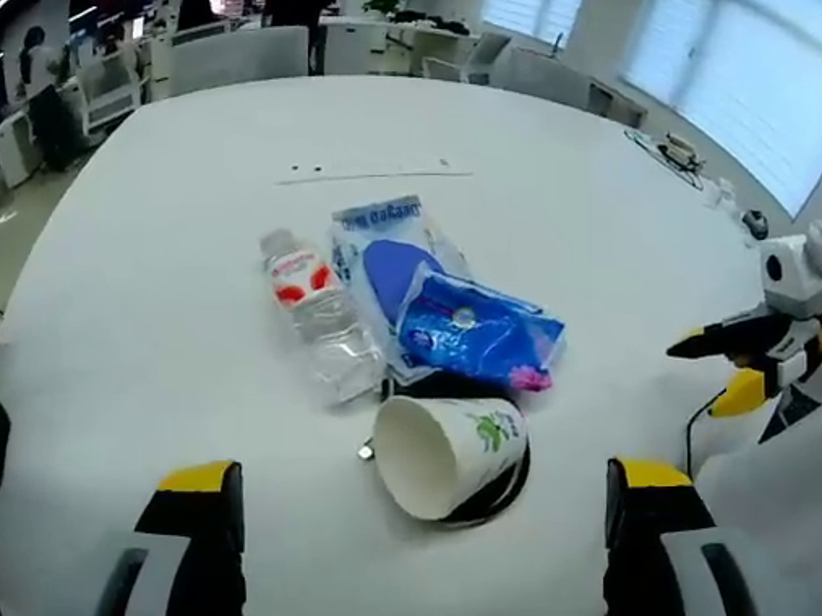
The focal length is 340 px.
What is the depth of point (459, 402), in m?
0.198
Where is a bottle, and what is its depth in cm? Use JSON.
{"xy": [344, 357], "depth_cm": 23.5}
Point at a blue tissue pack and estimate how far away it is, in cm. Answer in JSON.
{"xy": [467, 329], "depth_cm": 27.3}
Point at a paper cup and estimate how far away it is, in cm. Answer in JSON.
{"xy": [441, 448], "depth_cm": 16.4}
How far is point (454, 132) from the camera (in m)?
0.607
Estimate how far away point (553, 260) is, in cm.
40.7
